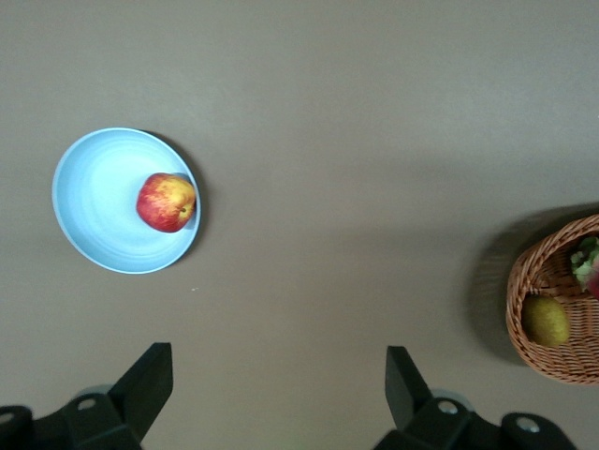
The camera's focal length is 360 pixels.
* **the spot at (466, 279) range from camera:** 0.529m.
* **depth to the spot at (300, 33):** 0.455m.
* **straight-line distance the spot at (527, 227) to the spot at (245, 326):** 0.434m.
